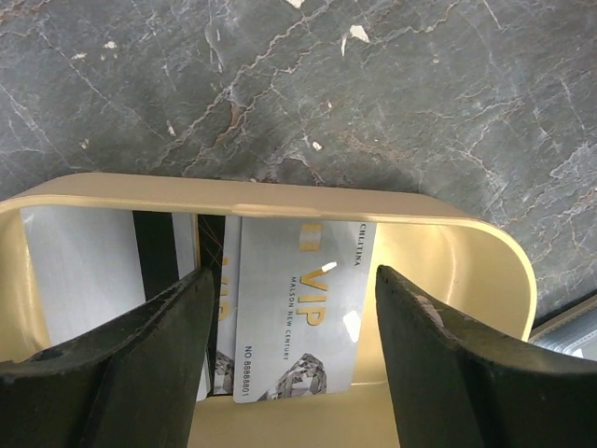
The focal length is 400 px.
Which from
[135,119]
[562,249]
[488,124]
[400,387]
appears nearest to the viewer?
[400,387]

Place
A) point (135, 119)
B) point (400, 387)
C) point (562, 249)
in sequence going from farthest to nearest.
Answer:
point (562, 249) > point (135, 119) > point (400, 387)

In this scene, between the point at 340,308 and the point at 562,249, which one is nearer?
the point at 340,308

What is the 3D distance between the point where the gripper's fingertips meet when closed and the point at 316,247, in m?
0.014

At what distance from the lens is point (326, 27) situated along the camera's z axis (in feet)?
0.462

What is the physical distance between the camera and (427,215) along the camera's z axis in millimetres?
122

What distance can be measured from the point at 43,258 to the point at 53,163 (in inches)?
1.35

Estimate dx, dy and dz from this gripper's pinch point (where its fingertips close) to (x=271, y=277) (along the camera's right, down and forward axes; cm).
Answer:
(-0.8, 0.1, 0.3)

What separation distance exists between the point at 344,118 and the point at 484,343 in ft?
0.322

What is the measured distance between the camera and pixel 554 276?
192 mm

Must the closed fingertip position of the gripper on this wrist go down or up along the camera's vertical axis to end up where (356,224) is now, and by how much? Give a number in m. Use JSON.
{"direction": "up", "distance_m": 0.019}

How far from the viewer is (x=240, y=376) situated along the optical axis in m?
0.167

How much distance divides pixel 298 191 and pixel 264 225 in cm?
2.2

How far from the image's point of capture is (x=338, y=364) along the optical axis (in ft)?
0.578

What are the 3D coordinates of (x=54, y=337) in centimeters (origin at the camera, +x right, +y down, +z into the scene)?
(-9.4, 4.4, 15.4)

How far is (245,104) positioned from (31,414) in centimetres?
11.7

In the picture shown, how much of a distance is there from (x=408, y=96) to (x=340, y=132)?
2.9cm

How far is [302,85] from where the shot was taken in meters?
0.146

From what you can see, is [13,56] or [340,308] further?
[340,308]

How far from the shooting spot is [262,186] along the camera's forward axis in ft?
0.439

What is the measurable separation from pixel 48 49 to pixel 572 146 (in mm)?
204

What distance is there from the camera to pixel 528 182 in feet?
0.569

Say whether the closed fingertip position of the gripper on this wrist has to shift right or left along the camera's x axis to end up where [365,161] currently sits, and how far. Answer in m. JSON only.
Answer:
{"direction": "right", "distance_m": 0.028}

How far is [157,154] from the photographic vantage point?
145mm

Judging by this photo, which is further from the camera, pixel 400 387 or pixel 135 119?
pixel 135 119

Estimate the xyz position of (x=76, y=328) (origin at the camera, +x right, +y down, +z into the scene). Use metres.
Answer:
(-0.085, 0.040, 0.153)

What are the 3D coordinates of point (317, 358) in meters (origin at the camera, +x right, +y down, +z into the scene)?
(0.008, 0.057, 0.172)
